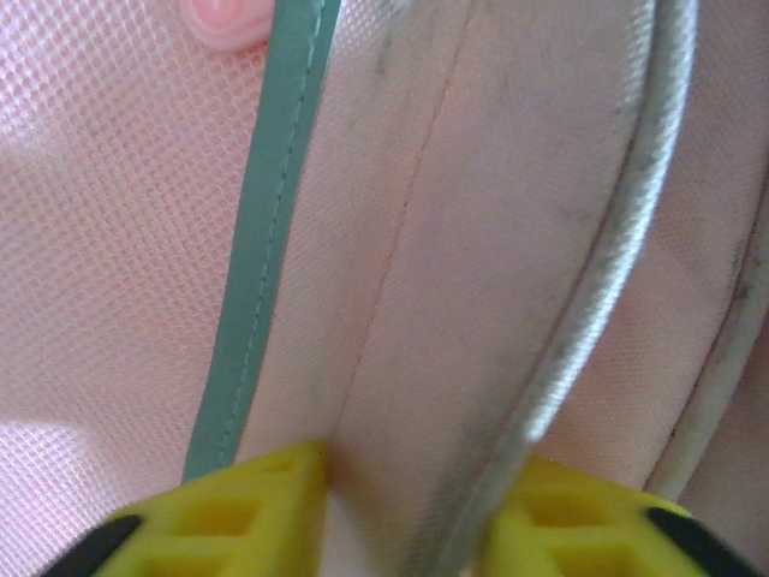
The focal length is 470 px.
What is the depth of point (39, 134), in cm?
8.9
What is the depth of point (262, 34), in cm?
8.8
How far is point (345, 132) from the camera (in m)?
0.090
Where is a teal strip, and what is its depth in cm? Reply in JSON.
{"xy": [305, 23], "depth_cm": 8.6}
